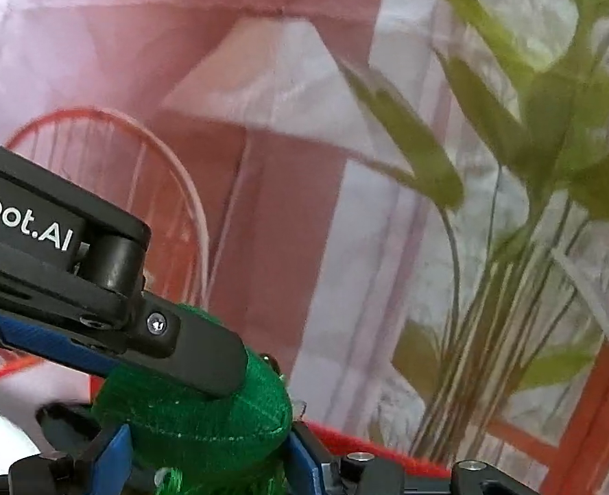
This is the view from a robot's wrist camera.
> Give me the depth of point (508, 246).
roughly 45 cm
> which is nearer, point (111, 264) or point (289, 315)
point (111, 264)
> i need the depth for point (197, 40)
roughly 55 cm
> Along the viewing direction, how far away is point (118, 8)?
roughly 59 cm
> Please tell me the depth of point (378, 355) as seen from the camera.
roughly 50 cm
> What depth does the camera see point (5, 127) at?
roughly 67 cm
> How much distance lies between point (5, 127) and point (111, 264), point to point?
roughly 73 cm
